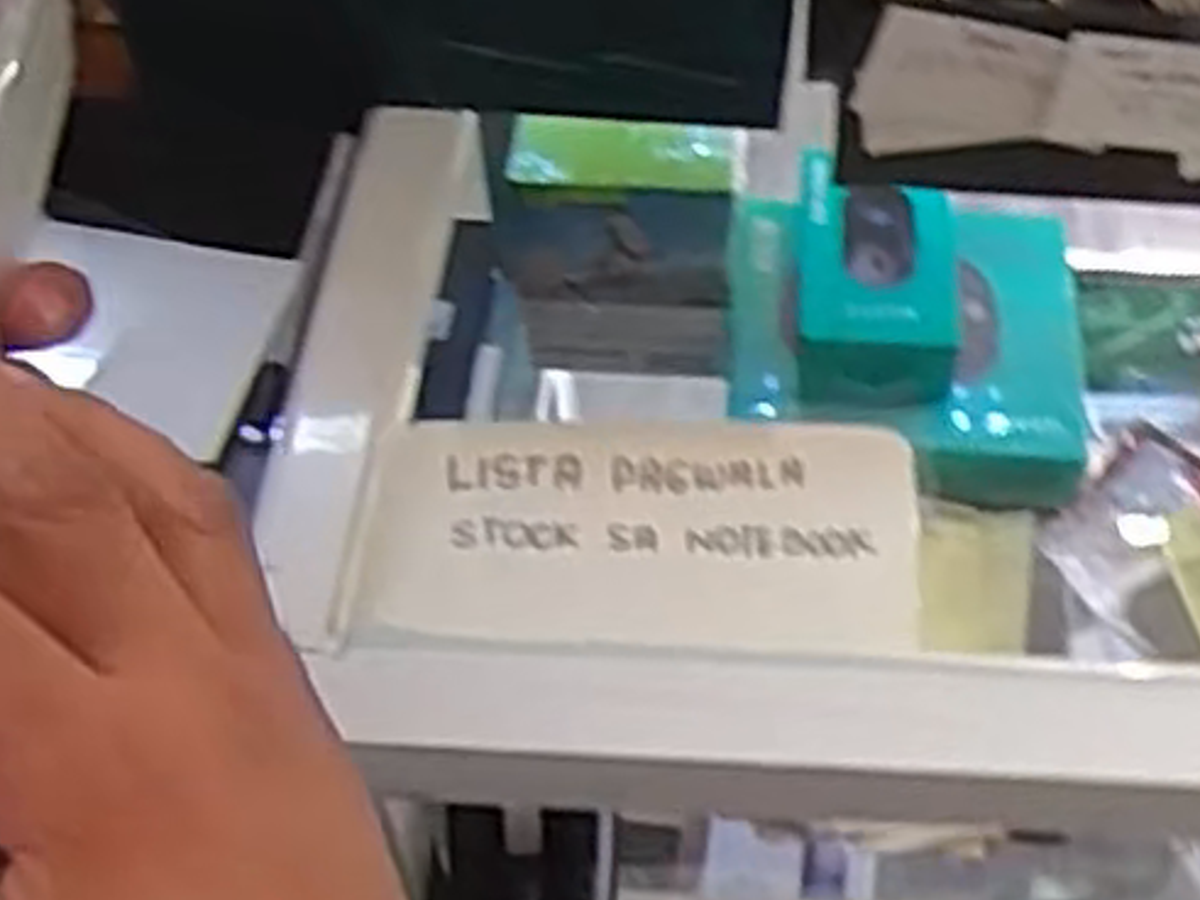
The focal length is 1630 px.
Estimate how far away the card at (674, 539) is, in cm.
49.9
